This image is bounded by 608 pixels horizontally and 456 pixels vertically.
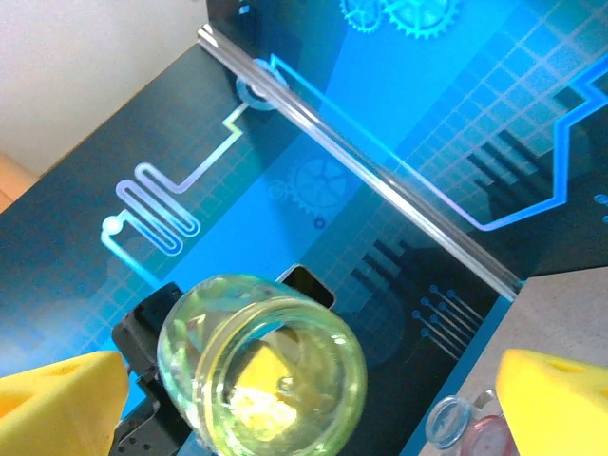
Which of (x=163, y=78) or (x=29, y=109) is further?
(x=29, y=109)

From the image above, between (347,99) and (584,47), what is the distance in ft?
1.397

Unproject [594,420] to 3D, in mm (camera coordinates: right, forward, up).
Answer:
(50, 64, -33)

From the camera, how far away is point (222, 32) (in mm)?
888

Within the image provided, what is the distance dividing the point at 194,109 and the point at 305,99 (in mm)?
259

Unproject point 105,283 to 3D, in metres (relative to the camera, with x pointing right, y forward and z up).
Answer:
(-0.405, 0.750, -0.105)

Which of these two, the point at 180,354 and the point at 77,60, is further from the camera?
the point at 77,60

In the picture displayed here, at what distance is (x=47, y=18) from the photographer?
148.3 cm

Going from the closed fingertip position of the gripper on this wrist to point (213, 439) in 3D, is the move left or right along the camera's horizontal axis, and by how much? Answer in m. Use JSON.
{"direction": "left", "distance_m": 0.030}

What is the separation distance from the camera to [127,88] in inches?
74.82

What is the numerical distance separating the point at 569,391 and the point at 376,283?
77.4 cm

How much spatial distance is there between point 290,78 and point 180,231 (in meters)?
0.421

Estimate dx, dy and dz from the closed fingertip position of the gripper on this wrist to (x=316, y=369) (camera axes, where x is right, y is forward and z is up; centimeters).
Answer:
(0.3, 4.2, -1.5)

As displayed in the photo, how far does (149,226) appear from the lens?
786mm

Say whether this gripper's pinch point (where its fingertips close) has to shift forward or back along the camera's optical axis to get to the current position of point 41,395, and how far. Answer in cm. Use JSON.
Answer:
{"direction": "back", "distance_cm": 2.5}

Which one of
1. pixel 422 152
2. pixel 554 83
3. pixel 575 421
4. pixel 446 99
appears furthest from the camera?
pixel 422 152

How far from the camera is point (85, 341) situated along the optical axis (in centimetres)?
72.2

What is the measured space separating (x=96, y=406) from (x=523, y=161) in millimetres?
653

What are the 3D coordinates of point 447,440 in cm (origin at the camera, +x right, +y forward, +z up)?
(16.0, 41.5, -23.5)

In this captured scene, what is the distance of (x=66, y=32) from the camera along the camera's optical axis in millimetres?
1550

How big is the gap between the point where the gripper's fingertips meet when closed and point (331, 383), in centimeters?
4.7

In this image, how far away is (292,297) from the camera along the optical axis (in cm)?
13.3

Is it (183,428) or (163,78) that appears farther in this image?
(163,78)

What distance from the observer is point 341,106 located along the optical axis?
79.9 cm

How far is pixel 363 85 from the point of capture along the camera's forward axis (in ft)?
2.313

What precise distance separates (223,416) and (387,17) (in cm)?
59.8

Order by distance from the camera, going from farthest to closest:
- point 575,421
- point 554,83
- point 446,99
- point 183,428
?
point 446,99 → point 554,83 → point 183,428 → point 575,421
